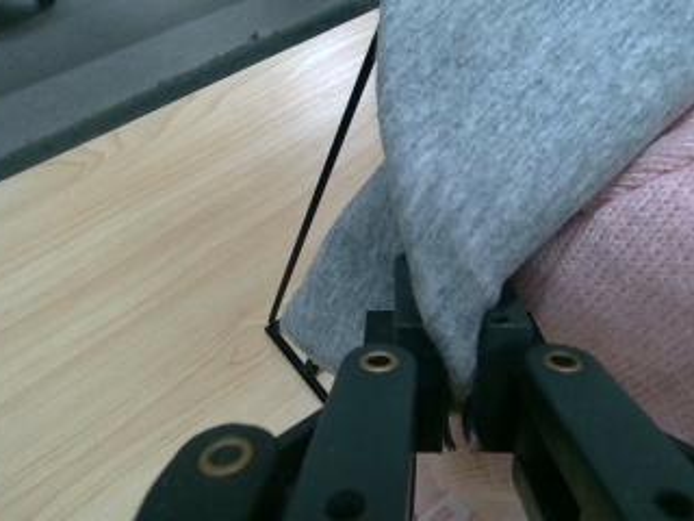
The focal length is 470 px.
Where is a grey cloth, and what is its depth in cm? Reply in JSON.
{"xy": [534, 90], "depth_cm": 9.3}
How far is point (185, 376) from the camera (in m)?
0.222
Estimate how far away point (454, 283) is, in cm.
8.5
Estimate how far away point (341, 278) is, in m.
0.131
